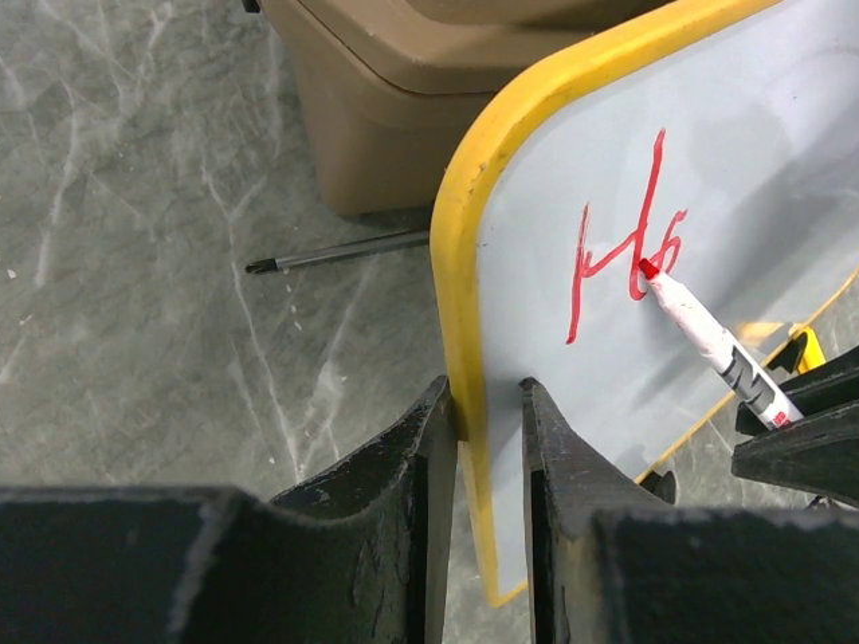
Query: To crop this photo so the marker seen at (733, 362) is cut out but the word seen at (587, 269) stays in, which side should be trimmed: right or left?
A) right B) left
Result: A) right
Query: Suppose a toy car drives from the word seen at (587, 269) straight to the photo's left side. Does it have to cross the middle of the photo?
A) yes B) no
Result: A) yes
